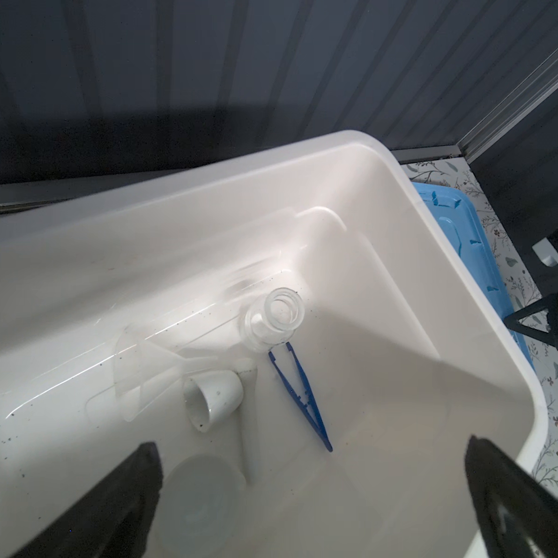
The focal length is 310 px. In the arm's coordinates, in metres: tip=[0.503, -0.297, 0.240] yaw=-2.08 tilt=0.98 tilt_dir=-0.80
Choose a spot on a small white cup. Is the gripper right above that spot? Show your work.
Small white cup: at (213, 398)
Spot straight below the gripper: (213, 451)
Offset right in the picture ≈ -0.011 m
Offset up in the picture ≈ 0.036 m
Picture right, in the arm's axes = (cos(yaw), sin(yaw)) = (cos(-2.08), sin(-2.08)) = (-0.487, -0.873)
Picture up, in the arm's axes = (-sin(yaw), cos(yaw)) = (0.873, -0.487)
Move = offset right * picture right + offset up * picture up = -0.011 * (-0.487, -0.873) + 0.036 * (0.873, -0.487) = (0.037, -0.008) m
New position = tip + move = (0.503, -0.297) + (0.037, -0.008) = (0.540, -0.305) m
Length of the move = sqrt(0.037^2 + (-0.008)^2) = 0.038 m
Lined up (within 0.02 m)? 0.038 >= 0.02, so no
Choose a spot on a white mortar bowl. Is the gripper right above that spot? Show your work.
White mortar bowl: at (200, 493)
Spot straight below the gripper: (213, 451)
Offset right in the picture ≈ -0.007 m
Offset up in the picture ≈ -0.028 m
Picture right, in the arm's axes = (cos(yaw), sin(yaw)) = (cos(-2.08), sin(-2.08)) = (-0.487, -0.873)
Picture up, in the arm's axes = (-sin(yaw), cos(yaw)) = (0.873, -0.487)
Move = offset right * picture right + offset up * picture up = -0.007 * (-0.487, -0.873) + (-0.028) * (0.873, -0.487) = (-0.021, 0.020) m
New position = tip + move = (0.503, -0.297) + (-0.021, 0.020) = (0.482, -0.277) m
Length of the move = sqrt((-0.021)^2 + 0.020^2) = 0.029 m
Lined up (within 0.02 m)? 0.029 >= 0.02, so no
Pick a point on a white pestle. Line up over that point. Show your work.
White pestle: at (247, 434)
Spot straight below the gripper: (213, 451)
Offset right in the picture ≈ 0.027 m
Offset up in the picture ≈ 0.013 m
Picture right, in the arm's axes = (cos(yaw), sin(yaw)) = (cos(-2.08), sin(-2.08)) = (-0.487, -0.873)
Picture up, in the arm's axes = (-sin(yaw), cos(yaw)) = (0.873, -0.487)
Move = offset right * picture right + offset up * picture up = 0.027 * (-0.487, -0.873) + 0.013 * (0.873, -0.487) = (-0.002, -0.030) m
New position = tip + move = (0.503, -0.297) + (-0.002, -0.030) = (0.501, -0.327) m
Length of the move = sqrt((-0.002)^2 + (-0.030)^2) = 0.030 m
Lined up before moving (within 0.02 m)? 0.030 >= 0.02, so no
